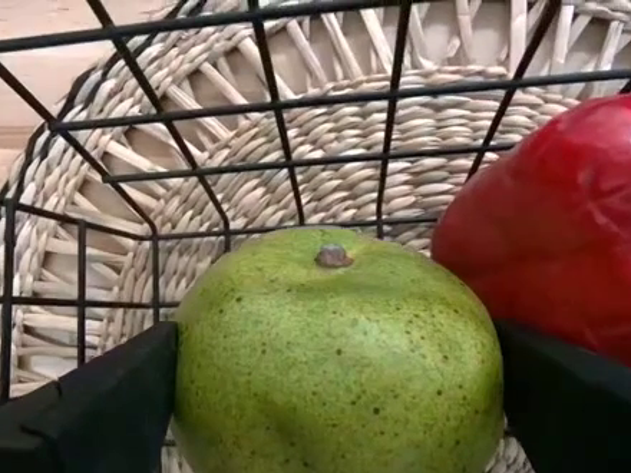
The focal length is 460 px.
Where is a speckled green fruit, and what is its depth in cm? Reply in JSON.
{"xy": [339, 374], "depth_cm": 8.0}
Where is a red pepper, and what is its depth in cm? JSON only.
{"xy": [604, 251], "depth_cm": 8.6}
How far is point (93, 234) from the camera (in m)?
0.190
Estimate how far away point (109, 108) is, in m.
0.196
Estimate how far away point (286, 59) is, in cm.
19.2
